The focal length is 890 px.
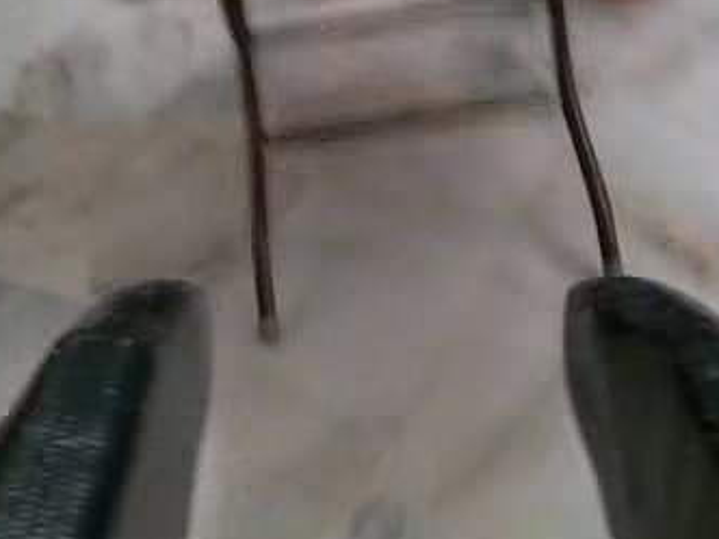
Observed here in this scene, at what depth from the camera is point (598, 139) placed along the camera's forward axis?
1.210 meters

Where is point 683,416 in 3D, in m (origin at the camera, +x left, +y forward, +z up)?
(-0.026, 0.071, -0.012)

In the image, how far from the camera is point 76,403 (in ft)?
0.220

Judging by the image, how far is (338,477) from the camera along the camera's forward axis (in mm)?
922

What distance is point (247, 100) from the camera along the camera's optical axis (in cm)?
104.6

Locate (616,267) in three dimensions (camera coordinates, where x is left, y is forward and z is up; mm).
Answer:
(-295, 1027, 2)

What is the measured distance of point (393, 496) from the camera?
35.54 inches

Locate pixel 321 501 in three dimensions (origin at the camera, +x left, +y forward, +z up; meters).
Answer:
(0.039, 0.909, -0.237)

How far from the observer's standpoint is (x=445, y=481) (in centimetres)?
90.6

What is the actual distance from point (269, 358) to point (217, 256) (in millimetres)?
187

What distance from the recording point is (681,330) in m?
0.079

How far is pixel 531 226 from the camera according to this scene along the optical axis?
1113 mm

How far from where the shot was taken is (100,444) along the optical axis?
64 millimetres
